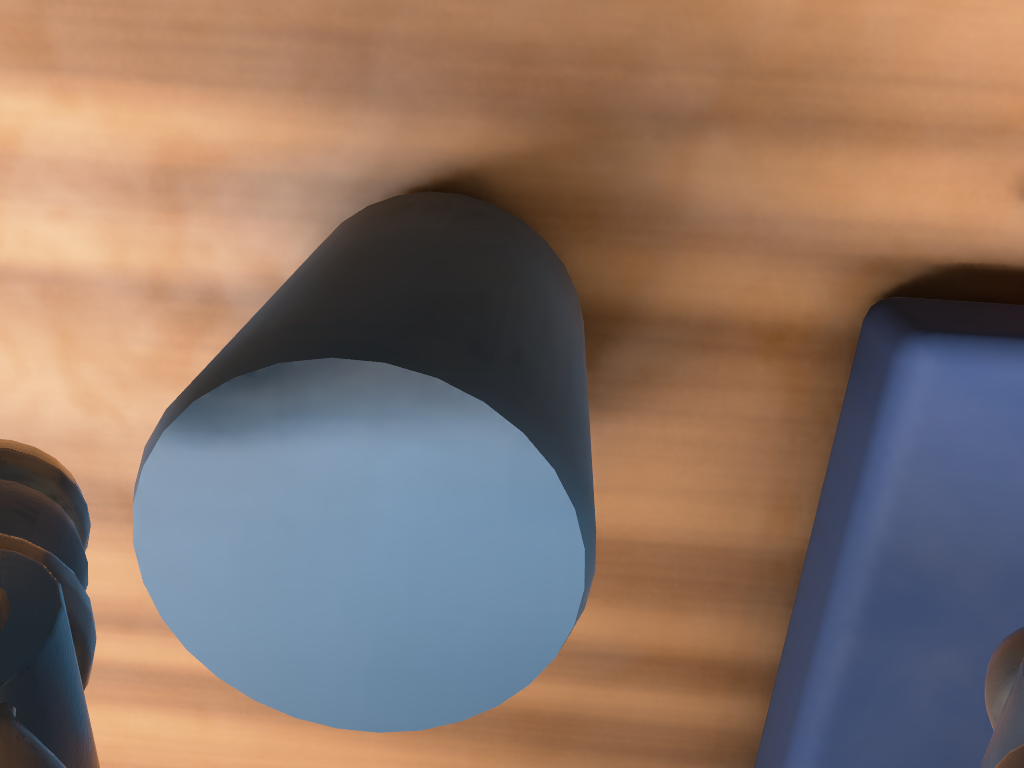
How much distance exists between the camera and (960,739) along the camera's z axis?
0.244 m

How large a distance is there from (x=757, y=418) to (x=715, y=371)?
2.0cm

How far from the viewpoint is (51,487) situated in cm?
10.5

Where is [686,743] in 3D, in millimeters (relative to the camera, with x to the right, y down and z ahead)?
(61, 126, 298)

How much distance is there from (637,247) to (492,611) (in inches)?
4.51

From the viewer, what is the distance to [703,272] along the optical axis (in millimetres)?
225

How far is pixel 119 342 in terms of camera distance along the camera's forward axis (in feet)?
0.800

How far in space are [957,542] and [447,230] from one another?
150 millimetres

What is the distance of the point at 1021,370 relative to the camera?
196 millimetres

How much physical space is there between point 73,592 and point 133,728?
260 millimetres

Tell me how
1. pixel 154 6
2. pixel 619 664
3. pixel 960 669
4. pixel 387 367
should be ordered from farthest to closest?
pixel 619 664 > pixel 960 669 > pixel 154 6 > pixel 387 367

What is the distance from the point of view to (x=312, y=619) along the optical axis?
0.484 feet

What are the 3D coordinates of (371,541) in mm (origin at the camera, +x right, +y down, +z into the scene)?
(-23, 26, 140)

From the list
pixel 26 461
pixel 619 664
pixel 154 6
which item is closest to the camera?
pixel 26 461

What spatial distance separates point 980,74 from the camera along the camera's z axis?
201mm

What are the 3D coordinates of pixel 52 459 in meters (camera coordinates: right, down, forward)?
(-0.060, 0.010, 0.110)

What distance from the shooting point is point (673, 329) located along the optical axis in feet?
0.764

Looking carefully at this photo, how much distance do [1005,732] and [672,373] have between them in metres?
0.143

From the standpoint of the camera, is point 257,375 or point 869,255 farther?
point 869,255

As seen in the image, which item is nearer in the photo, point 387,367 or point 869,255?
point 387,367

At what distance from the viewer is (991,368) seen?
0.196 meters

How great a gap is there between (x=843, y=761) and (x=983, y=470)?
101mm

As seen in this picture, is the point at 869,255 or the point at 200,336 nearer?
the point at 869,255
